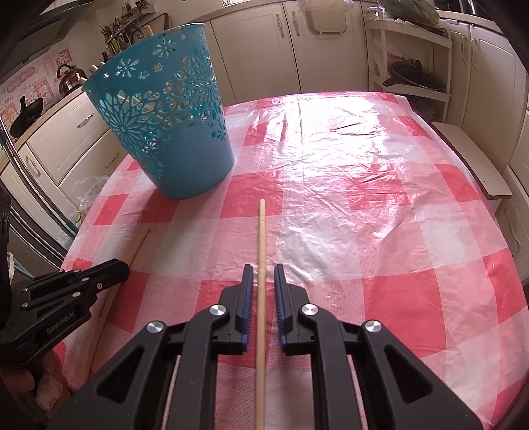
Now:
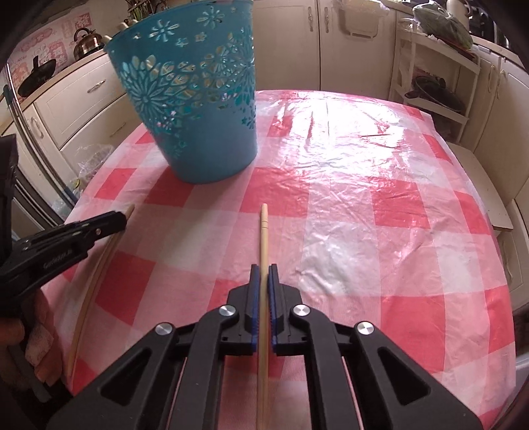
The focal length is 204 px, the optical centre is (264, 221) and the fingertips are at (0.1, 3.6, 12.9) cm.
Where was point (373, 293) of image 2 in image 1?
[353, 276]
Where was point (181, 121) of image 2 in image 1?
[157, 144]
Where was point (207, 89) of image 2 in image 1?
[173, 112]
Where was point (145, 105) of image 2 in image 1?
[124, 134]
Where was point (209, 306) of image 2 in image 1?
[197, 306]
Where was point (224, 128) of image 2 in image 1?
[196, 144]
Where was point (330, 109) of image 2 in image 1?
[302, 110]
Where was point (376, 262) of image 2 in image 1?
[353, 246]
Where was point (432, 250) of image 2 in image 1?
[415, 225]
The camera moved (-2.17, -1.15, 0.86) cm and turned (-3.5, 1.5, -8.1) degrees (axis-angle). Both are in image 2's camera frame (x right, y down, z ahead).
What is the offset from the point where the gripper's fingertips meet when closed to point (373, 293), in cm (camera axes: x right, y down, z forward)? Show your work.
Same point in image 1: (353, 276)
Lens distortion: too large to triangulate
Depth by eye ≈ 11.2 cm
Right of the camera ≈ 7.0 cm
Down from the camera ≈ 4.6 cm
Offset = (right, down, depth) − fingertips = (7.0, 4.6, 11.2) − (0.1, 3.6, 12.9) = (6.9, 1.0, -1.7) cm
If I closed now, would that point be between the fingertips? no
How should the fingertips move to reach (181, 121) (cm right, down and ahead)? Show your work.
Same point in image 1: (157, 144)
Lens distortion: too large to triangulate
Depth by eye ≈ 13.0 cm
Right of the camera ≈ -6.2 cm
Down from the camera ≈ -7.5 cm
Offset = (right, down, depth) − fingertips = (-6.2, -7.5, 13.0) − (0.1, 3.6, 12.9) = (-6.3, -11.1, 0.1) cm
If I closed now, would that point be between the fingertips? no
